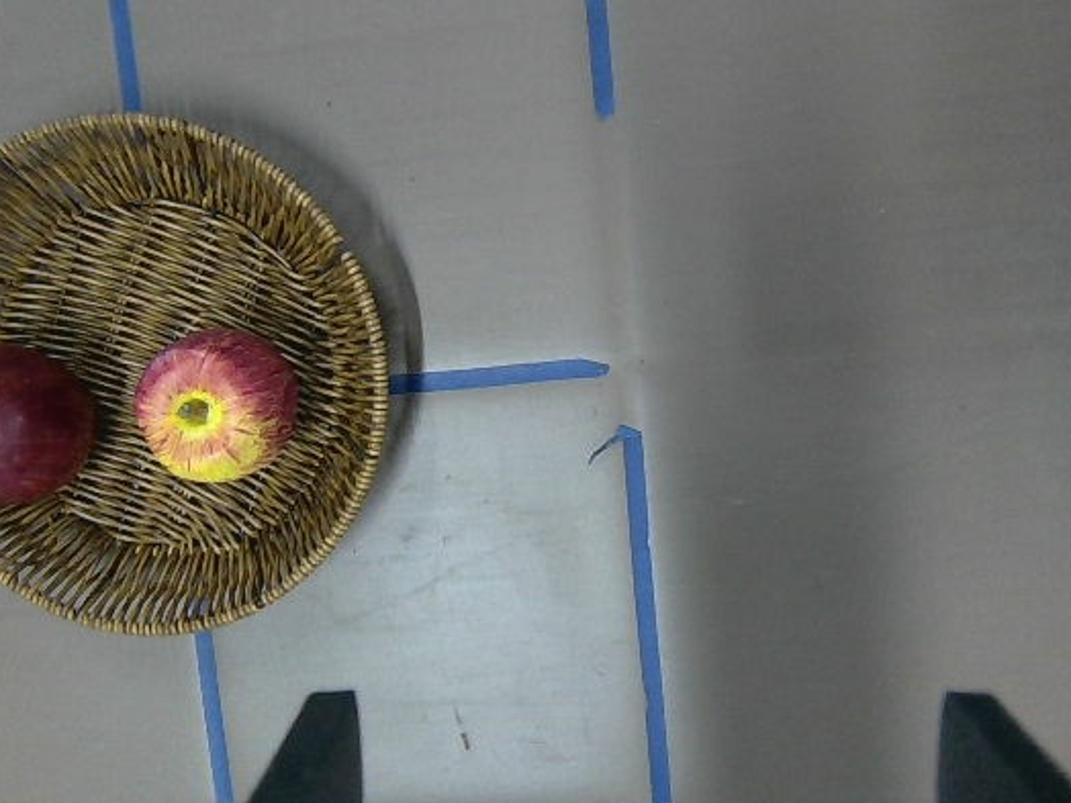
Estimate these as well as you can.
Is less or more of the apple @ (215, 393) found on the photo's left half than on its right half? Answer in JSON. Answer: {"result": "more"}
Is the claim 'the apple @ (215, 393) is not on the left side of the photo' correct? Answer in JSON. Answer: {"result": "no"}
